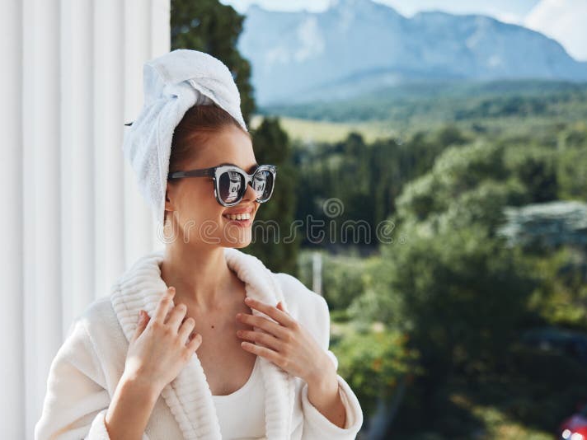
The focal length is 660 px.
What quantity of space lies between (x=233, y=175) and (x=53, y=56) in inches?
23.1

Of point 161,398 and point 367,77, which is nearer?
point 161,398

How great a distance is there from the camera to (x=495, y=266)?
7129 millimetres

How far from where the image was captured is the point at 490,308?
716 cm

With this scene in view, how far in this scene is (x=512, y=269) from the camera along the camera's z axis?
708 centimetres

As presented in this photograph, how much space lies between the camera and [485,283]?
7197mm

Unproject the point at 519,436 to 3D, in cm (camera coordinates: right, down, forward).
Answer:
(225, 215, 662)

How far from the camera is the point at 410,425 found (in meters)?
6.92

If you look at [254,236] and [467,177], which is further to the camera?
[467,177]

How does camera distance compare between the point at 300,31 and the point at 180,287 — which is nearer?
the point at 180,287

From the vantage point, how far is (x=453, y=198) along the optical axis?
7.60 metres

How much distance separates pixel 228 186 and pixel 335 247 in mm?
6261

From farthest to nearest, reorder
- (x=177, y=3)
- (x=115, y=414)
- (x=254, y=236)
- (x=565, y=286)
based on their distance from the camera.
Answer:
(x=565, y=286) > (x=254, y=236) > (x=177, y=3) > (x=115, y=414)

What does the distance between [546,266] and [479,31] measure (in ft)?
9.67

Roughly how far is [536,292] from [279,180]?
3.67m

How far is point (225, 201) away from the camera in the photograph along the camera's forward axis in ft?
3.06

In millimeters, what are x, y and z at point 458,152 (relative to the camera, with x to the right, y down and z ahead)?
(1847, -751, 7444)

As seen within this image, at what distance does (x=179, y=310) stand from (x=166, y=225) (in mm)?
139

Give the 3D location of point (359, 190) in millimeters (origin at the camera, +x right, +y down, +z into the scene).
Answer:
(736, -329, 7467)

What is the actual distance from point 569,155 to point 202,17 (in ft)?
14.7

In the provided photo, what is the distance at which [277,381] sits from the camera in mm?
976

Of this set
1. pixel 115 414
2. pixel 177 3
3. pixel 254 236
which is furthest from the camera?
pixel 254 236

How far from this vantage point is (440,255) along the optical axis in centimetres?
728
